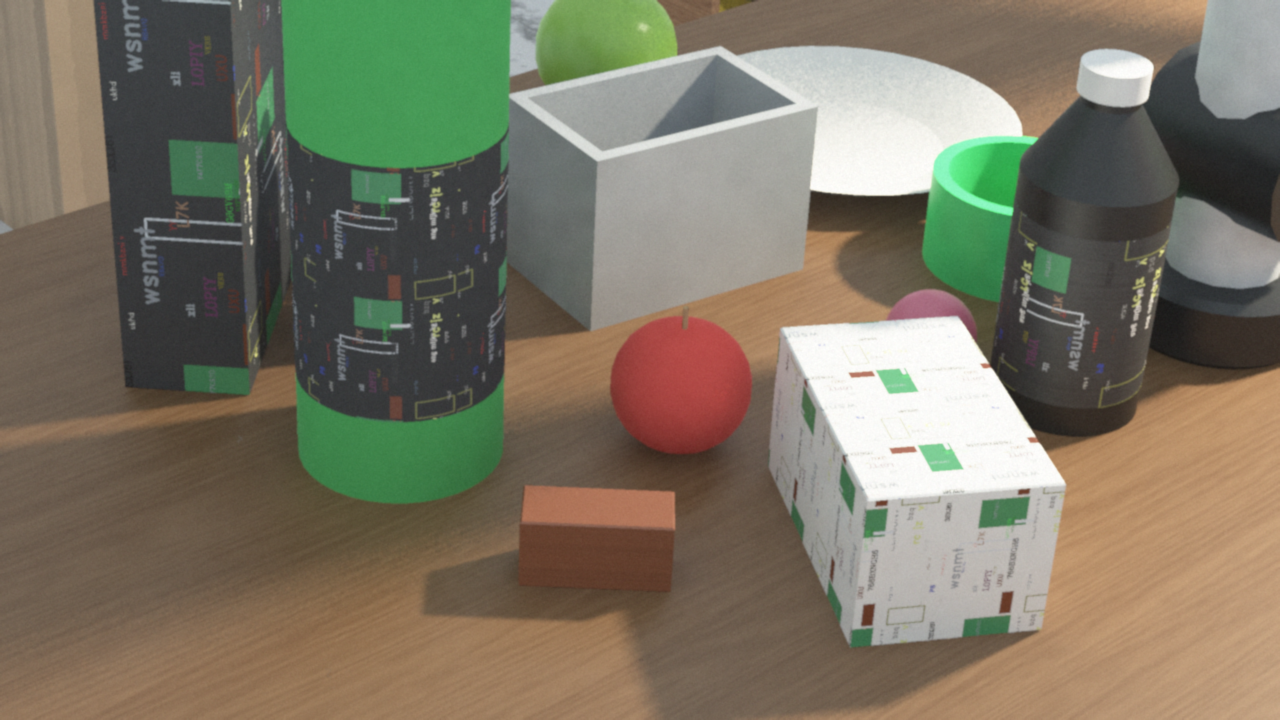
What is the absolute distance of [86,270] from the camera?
1.106 meters

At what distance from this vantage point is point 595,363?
1.053 metres

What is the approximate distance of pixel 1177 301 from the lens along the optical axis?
41.86 inches

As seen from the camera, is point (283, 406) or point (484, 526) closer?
point (484, 526)

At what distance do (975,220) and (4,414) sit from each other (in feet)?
1.514

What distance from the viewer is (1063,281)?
98.1 cm

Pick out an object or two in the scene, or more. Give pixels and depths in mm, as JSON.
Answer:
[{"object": "bin", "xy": [658, 191], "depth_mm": 1061}, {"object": "bottle", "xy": [1086, 256], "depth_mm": 972}]

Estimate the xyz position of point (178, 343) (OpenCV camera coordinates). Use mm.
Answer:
(-202, -7, 1003)

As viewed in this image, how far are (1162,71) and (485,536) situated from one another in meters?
0.388

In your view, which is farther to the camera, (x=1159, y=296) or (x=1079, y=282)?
(x=1159, y=296)

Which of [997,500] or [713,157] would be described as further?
[713,157]

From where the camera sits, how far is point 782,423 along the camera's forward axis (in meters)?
0.957

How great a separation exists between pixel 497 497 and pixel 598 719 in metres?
0.147

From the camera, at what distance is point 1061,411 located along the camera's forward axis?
3.320ft

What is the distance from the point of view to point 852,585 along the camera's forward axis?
87.1cm

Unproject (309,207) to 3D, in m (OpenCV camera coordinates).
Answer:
(-0.129, -0.060, 0.894)

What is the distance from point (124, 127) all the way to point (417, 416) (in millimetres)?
173

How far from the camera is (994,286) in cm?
111.7
